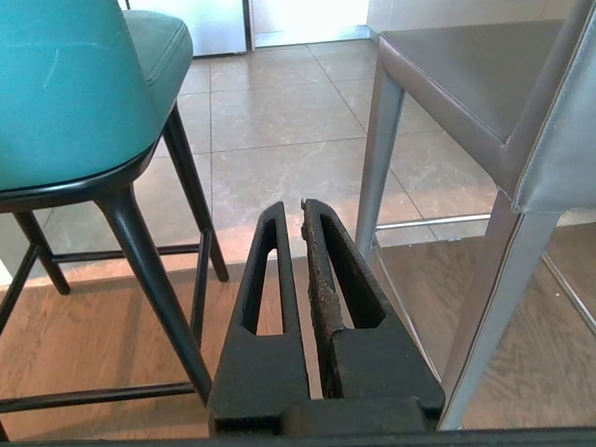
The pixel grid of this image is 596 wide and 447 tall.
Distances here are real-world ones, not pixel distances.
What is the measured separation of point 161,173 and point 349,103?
87.9 centimetres

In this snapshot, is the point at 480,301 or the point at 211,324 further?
the point at 211,324

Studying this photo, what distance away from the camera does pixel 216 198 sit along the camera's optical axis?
1237mm

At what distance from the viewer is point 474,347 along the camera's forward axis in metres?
0.459

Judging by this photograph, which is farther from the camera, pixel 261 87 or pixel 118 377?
pixel 261 87

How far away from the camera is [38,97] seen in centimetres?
28.1

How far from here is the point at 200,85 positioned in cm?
194.9

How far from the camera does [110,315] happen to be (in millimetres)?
891

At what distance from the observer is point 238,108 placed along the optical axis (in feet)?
5.718

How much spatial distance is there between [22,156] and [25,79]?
0.071m

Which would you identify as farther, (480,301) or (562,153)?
(480,301)

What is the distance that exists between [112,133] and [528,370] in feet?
2.807

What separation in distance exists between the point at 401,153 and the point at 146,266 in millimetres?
1167

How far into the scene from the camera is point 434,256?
105.0 centimetres

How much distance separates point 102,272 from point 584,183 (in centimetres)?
100.1

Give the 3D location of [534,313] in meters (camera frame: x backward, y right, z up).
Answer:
(-0.911, 0.517, -0.200)

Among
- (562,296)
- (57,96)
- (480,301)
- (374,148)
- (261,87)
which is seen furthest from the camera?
(261,87)

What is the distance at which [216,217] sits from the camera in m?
1.168

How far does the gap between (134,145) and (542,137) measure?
341 mm

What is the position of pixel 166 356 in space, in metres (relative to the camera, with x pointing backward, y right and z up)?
(-0.817, -0.278, -0.280)

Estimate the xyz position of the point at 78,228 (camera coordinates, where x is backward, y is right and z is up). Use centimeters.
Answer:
(-112.4, -64.8, -1.4)

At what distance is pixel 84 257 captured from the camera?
0.836 meters

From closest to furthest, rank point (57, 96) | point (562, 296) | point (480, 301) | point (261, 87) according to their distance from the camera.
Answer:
point (57, 96) < point (480, 301) < point (562, 296) < point (261, 87)
